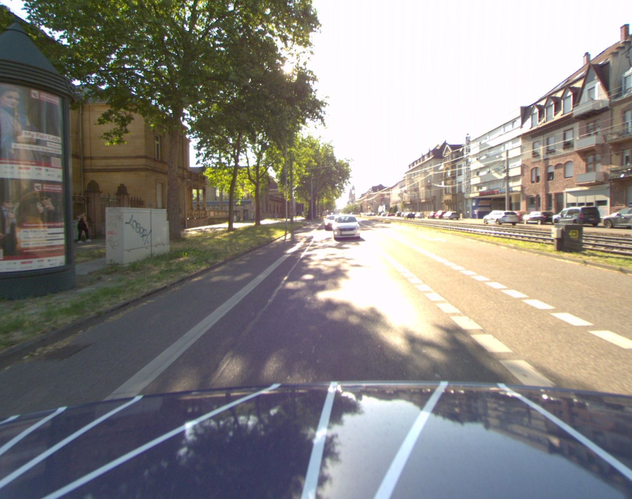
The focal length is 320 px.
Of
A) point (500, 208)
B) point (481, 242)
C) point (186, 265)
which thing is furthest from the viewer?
point (500, 208)

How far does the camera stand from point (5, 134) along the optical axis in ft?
19.6

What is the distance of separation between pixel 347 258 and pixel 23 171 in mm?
9066

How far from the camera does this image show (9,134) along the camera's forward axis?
6.02 metres

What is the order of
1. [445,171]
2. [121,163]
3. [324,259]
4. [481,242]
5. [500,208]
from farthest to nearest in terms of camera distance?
1. [445,171]
2. [500,208]
3. [121,163]
4. [481,242]
5. [324,259]

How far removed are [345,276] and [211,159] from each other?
792 inches

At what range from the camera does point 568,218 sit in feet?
93.2

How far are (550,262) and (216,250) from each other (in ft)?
40.8

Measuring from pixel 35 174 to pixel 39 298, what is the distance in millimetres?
2333

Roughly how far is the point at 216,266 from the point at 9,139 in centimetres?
581

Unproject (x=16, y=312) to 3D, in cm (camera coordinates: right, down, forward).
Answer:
(-508, 103, 598)

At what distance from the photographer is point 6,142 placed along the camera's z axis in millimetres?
5991

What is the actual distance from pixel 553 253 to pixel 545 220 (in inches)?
1093

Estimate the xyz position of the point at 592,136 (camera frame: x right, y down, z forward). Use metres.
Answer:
(27.52, -11.19, 29.82)

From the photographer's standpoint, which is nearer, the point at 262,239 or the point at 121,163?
the point at 262,239

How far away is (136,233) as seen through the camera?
10099mm

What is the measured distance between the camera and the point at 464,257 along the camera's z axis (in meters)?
10.9

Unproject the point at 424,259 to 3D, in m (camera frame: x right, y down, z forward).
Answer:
(3.74, 0.32, 10.96)

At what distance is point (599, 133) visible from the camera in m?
30.5

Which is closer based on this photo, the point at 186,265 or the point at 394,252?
the point at 186,265

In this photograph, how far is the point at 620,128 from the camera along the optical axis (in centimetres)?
2747

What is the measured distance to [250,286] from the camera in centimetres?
806

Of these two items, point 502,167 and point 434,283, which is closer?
point 434,283
